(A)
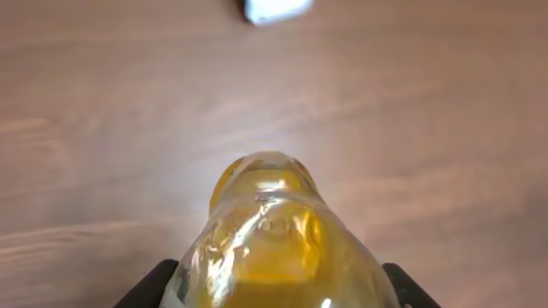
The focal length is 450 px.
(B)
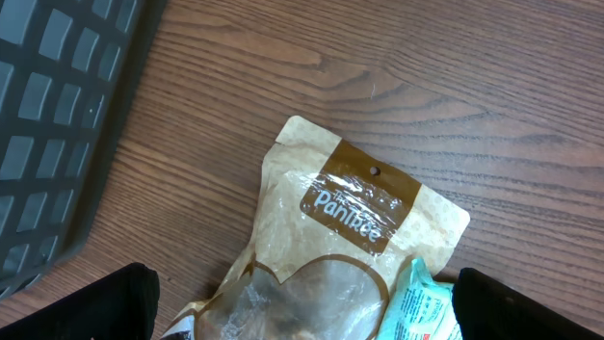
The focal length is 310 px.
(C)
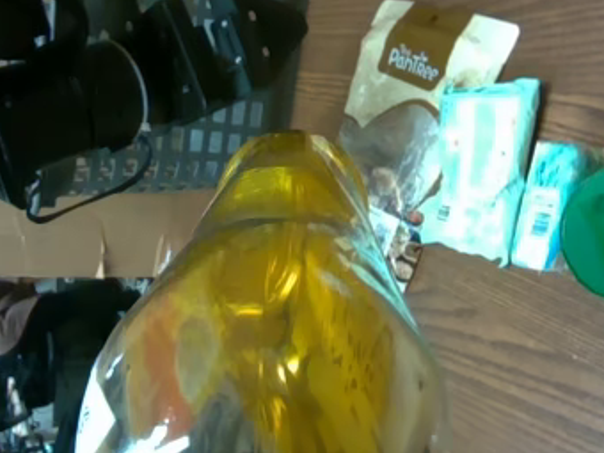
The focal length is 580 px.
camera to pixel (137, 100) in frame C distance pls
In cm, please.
Roughly 32.7 cm from the viewpoint.

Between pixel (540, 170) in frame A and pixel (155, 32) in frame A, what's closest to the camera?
It looks like pixel (155, 32) in frame A is nearer.

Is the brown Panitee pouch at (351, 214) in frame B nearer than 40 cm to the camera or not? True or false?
True

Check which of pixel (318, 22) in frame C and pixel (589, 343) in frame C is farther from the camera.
pixel (318, 22) in frame C

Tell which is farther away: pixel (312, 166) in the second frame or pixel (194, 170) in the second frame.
pixel (194, 170) in the second frame

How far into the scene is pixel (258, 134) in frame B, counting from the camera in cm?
Depth: 25.4 cm.

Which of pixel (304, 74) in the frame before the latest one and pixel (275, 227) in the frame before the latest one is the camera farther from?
Pixel (304, 74) in the frame before the latest one is the more distant one.

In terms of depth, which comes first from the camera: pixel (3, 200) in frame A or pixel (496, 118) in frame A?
That's pixel (3, 200) in frame A.

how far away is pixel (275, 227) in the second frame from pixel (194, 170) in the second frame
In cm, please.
Estimated: 9.3 cm.

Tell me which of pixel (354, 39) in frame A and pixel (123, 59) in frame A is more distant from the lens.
Looks like pixel (354, 39) in frame A.

